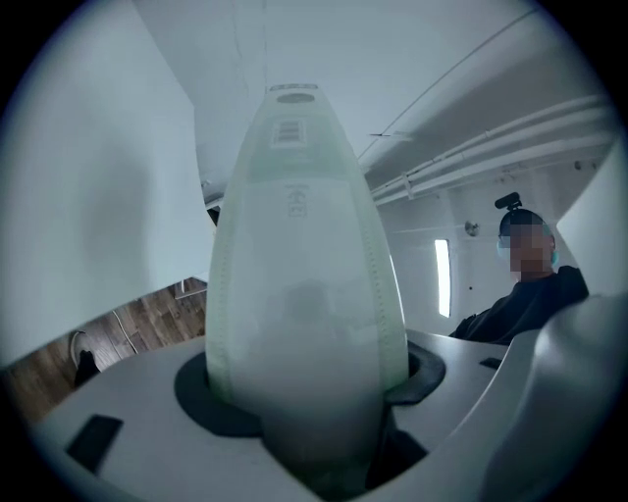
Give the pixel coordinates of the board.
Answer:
(305, 294)

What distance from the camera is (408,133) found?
110.7cm

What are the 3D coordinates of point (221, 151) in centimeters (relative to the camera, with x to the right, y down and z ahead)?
(-62.5, -69.3, 81.2)

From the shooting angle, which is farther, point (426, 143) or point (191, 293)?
point (426, 143)

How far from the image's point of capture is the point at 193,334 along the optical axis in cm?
92.1

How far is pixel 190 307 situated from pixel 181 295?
0.673 feet

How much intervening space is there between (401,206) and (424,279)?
1.36 meters

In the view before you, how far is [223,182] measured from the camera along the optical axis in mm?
1246

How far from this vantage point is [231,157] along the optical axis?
92.3 cm

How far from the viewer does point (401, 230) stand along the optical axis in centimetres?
234.5

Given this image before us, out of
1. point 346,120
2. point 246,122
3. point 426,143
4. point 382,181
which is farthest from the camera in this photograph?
point 382,181

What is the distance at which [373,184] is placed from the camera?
2.19 meters

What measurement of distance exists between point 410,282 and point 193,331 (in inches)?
122.84

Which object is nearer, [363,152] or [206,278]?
[206,278]

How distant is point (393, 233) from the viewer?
236.0 cm

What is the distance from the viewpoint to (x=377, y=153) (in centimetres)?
147.7

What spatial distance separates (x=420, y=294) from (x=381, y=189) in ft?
6.38

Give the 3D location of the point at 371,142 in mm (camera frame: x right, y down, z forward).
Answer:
(582, -1079, 1213)
